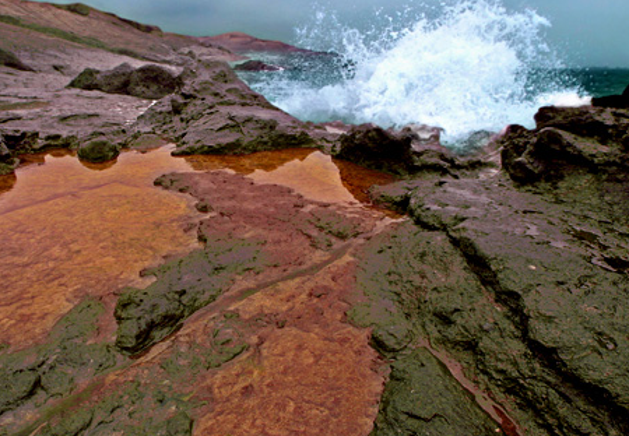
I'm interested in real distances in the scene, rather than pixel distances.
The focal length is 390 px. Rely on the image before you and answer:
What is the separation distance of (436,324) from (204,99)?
6.36m

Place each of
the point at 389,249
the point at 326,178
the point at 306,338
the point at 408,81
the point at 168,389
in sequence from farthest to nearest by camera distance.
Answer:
the point at 408,81 → the point at 326,178 → the point at 389,249 → the point at 306,338 → the point at 168,389

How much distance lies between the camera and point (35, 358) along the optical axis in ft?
6.09

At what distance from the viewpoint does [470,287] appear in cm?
257

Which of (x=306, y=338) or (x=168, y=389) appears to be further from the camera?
(x=306, y=338)

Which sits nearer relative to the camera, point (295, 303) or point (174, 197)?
point (295, 303)

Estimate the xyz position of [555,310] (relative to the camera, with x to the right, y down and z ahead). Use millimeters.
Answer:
(1202, 444, 2210)

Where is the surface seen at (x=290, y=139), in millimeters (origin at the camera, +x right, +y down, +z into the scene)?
(-431, -1337, 6311)

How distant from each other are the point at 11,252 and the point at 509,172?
16.1 ft

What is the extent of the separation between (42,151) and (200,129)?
2340 mm

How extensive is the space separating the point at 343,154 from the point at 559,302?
147 inches

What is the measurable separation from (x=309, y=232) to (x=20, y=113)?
681cm

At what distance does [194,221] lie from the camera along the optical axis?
11.1ft

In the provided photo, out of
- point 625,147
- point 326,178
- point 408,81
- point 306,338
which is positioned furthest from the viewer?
point 408,81

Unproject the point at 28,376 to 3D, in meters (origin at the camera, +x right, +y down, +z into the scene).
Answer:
(-1.31, 0.71, 1.75)

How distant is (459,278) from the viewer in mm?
2645

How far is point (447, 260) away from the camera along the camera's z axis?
2.83 m

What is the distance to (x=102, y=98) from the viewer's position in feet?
29.8

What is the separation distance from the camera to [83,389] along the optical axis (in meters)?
1.77

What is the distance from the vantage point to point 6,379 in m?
1.73

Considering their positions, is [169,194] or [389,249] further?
[169,194]

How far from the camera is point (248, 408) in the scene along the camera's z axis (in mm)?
1753

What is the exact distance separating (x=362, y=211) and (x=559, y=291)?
1822 mm
